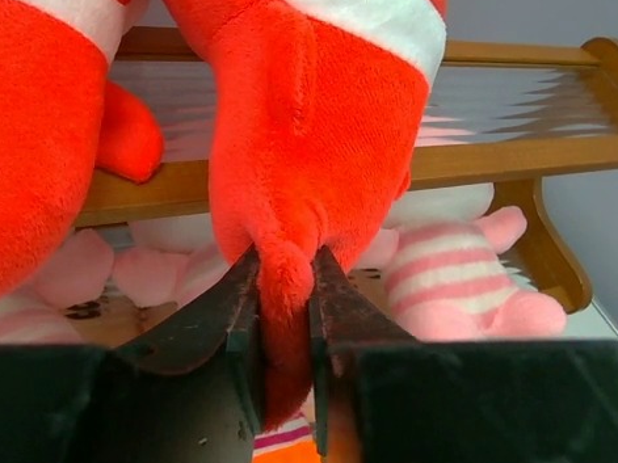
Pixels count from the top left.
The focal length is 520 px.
**If the jaws kept going straight ahead, would they pass within 0.02 meters of the held shark near (x=307, y=72)? (yes/no)**
No.

**If the gripper moves 0.08 meters in the direction it points, is it still short of the held shark near (x=307, y=72), or not? (yes/no)**
No.

